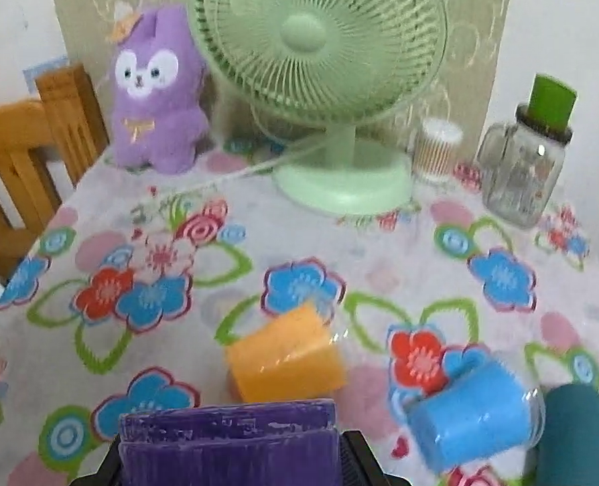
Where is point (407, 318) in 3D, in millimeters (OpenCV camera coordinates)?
(99, 66, 363)

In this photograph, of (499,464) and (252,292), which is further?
(252,292)

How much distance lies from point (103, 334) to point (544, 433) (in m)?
0.386

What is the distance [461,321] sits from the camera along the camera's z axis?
365mm

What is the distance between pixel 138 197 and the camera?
49.1 centimetres

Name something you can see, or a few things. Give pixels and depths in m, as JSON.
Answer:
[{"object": "green lid", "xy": [554, 103], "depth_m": 0.381}, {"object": "purple plush toy", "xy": [159, 92], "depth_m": 0.466}, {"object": "blue cup", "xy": [474, 424], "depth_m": 0.233}, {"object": "green desk fan", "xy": [320, 45], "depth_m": 0.304}, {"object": "small cotton swab tub", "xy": [437, 149], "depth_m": 0.502}, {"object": "orange cup", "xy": [287, 357], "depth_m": 0.262}]

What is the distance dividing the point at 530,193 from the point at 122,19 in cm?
56.1

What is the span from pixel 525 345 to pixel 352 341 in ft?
0.575

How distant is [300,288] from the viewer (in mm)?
384

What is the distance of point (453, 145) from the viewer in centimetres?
49.6

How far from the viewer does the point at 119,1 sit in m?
0.463

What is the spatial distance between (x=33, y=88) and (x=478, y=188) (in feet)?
2.248

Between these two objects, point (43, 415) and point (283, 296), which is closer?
point (43, 415)

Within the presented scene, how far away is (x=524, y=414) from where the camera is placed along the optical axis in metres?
0.230

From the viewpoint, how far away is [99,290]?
376 mm

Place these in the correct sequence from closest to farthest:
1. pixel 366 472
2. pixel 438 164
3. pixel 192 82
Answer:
pixel 366 472
pixel 192 82
pixel 438 164

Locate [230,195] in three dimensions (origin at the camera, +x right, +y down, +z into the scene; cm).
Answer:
(-8.2, -5.8, 49.1)

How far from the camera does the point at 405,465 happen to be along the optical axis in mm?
262
